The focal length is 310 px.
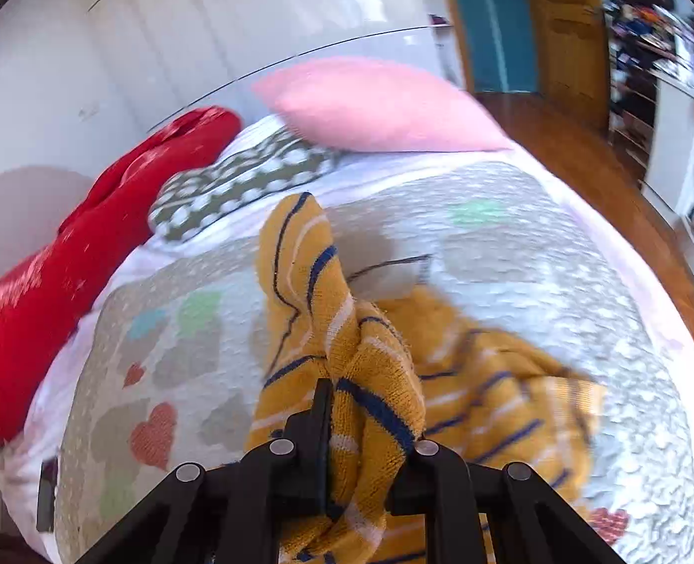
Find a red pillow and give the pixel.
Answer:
(81, 253)

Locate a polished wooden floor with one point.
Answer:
[604,174]

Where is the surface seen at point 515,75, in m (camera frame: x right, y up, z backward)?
(1.558, 1.978, -2.065)

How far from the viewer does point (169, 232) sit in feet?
1.785

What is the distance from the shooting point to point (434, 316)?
262mm

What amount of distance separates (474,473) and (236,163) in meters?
0.652

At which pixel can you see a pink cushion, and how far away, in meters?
[375,109], 0.388 meters

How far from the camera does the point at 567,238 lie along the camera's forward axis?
288mm

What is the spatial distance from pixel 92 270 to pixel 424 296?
72.8 cm

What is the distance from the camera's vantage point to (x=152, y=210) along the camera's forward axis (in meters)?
0.524

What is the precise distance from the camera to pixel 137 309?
1.498 feet

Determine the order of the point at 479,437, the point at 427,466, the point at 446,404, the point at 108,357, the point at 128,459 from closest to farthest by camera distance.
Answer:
1. the point at 427,466
2. the point at 479,437
3. the point at 446,404
4. the point at 128,459
5. the point at 108,357

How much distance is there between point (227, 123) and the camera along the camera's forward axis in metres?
1.104

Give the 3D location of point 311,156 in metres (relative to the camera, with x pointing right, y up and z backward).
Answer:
(-0.067, 0.238, -0.542)

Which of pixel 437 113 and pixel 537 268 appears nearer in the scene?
pixel 537 268

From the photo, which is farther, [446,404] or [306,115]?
[306,115]

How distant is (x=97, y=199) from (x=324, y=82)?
1.212m

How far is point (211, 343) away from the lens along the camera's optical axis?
13.70 inches

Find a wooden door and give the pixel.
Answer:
[569, 29]

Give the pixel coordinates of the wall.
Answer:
(156, 39)

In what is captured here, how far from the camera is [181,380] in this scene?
0.323 metres

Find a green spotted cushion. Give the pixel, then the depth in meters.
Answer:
(250,174), 0.542 meters

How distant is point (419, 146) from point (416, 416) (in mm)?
500
